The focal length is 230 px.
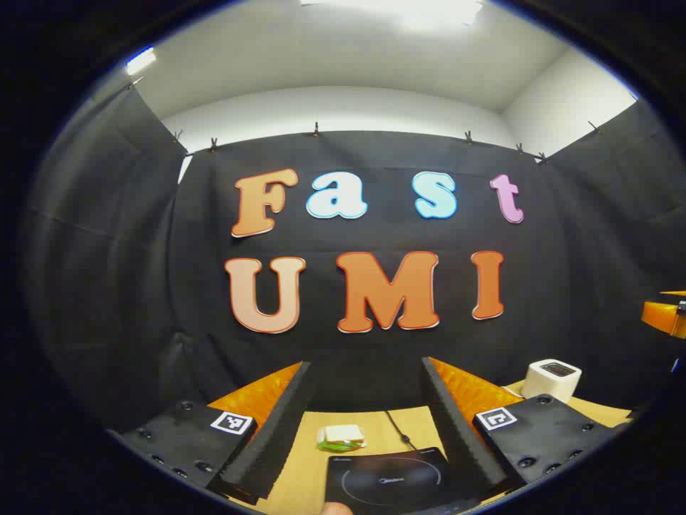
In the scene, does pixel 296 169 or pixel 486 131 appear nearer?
pixel 296 169

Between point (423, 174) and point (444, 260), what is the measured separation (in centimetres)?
42.7

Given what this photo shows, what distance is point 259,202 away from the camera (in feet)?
2.794

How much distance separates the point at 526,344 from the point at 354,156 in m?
1.163

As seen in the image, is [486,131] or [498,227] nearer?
[498,227]

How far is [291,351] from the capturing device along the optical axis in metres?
0.715

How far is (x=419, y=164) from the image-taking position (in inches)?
34.93

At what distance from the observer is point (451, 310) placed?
704 millimetres

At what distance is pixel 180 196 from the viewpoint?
0.801 metres

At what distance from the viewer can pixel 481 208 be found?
2.610ft

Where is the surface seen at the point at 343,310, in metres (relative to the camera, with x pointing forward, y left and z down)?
(0.729, 0.000, 0.195)

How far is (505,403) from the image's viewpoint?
64 mm

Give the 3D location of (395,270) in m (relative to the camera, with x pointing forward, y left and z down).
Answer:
(0.751, -0.176, 0.048)

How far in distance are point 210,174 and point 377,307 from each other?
1005mm

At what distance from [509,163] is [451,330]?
0.996 m

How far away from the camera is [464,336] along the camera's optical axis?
68.2 cm

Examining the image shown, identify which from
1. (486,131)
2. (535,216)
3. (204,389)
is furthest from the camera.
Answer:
(486,131)
